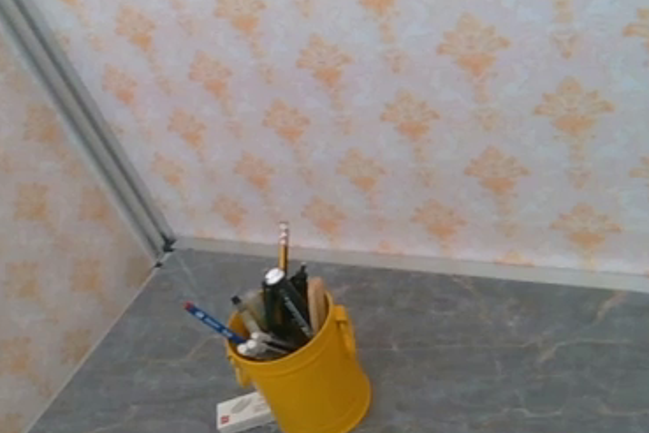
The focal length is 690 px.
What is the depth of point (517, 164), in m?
0.614
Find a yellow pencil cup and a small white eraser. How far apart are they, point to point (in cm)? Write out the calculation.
Yellow pencil cup: at (315, 388), depth ≈ 56.7 cm
Small white eraser: at (238, 414), depth ≈ 65.2 cm
Gap in the image plane ≈ 7.7 cm
Depth gap = 65.2 - 56.7 = 8.5 cm
Straight-line distance = sqrt(gap in the image plane^2 + depth gap^2) = sqrt(7.7^2 + 8.5^2) = 11.5 cm
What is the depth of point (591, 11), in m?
0.489
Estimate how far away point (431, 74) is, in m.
0.592
